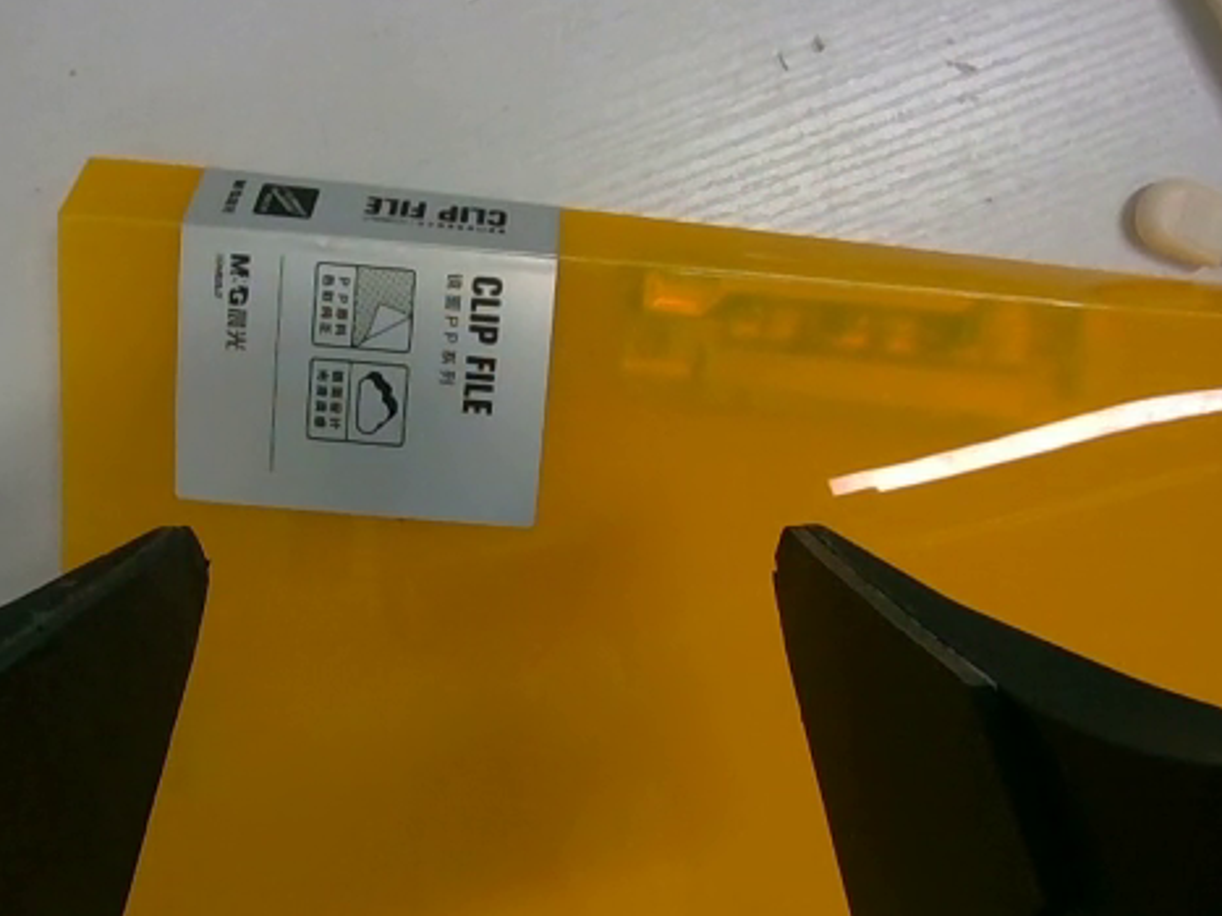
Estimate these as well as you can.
In order to be centred horizontally, the white label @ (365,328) would have to be shifted to the right.
Vertical direction in the photo, the white label to the yellow plastic folder: down.
